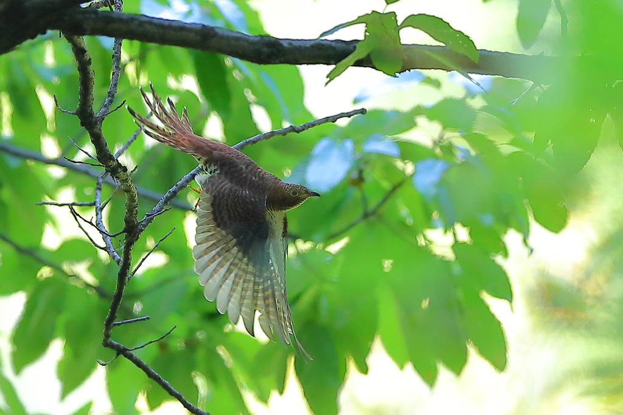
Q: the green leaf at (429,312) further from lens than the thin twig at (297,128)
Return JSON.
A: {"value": true}
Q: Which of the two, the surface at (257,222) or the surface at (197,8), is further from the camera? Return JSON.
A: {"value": "surface at (197,8)"}
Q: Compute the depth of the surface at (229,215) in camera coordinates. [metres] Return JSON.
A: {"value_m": 0.633}
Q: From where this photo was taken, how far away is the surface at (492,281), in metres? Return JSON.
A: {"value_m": 0.994}
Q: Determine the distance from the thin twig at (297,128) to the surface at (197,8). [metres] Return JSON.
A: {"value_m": 0.446}
